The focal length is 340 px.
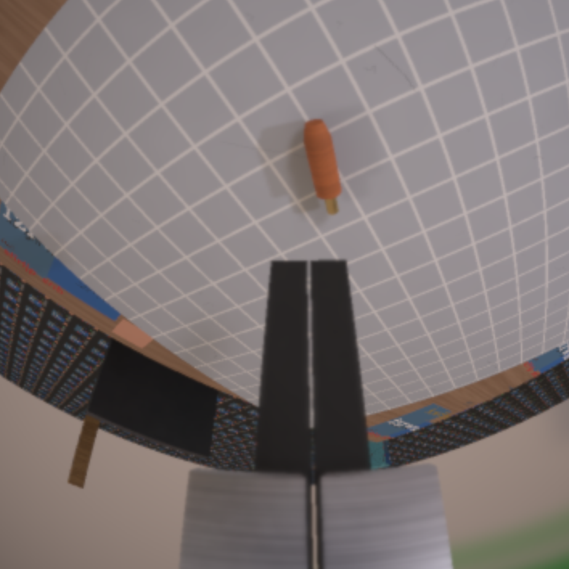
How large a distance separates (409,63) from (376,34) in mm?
17

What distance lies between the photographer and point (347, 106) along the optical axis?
0.12 metres

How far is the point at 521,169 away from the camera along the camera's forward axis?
13.1 cm

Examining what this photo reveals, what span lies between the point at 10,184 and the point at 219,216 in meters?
0.13

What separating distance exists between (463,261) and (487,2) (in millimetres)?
136

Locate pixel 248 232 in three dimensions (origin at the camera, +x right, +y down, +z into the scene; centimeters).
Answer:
(-1.8, -2.6, 16.8)

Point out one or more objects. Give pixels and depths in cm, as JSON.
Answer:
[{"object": "plug", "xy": [322, 163], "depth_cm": 12.6}]

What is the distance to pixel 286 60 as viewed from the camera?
10.7 cm

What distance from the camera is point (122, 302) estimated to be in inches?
8.59

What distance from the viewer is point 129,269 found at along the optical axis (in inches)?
7.61

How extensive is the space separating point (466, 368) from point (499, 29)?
10.53 inches

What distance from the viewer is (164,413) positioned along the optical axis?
1726 mm

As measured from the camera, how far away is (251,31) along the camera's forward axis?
3.89 inches

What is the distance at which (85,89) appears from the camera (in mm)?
114

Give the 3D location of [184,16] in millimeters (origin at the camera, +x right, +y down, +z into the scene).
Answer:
(-40, -95, 94)
